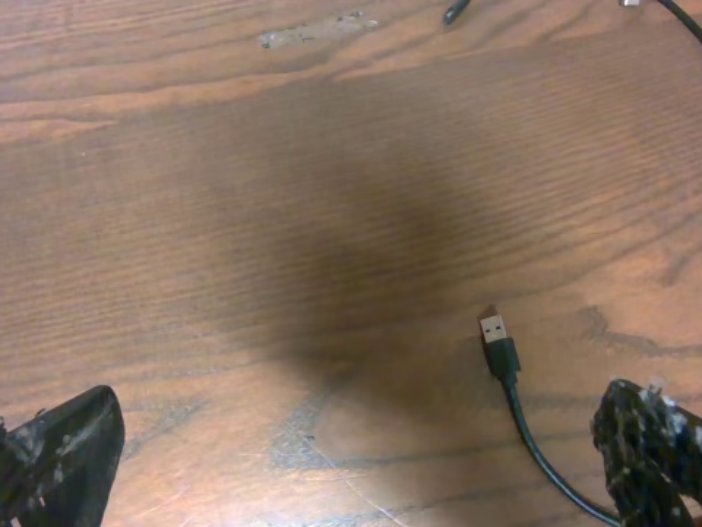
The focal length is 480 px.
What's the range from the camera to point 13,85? 0.305 m.
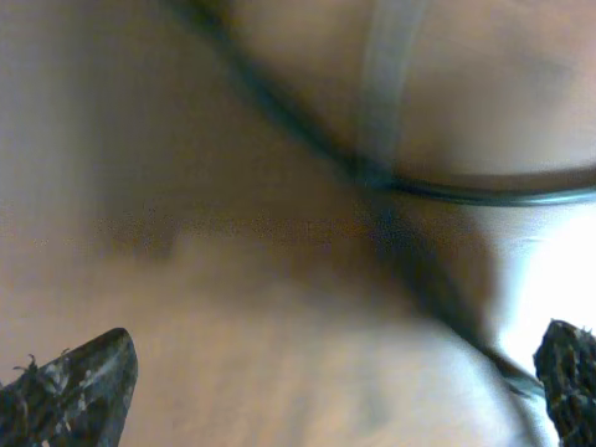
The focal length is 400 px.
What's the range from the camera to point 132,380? 0.095 m.
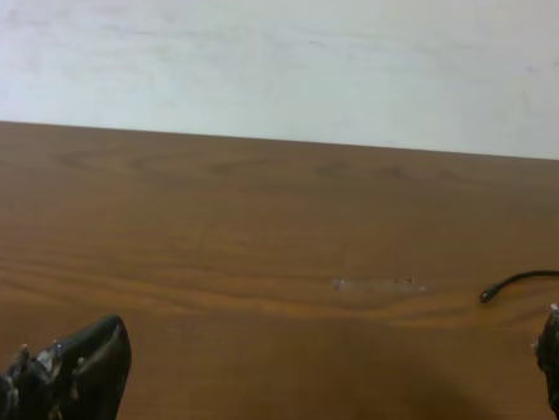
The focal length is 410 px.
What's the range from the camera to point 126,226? 0.431 m.
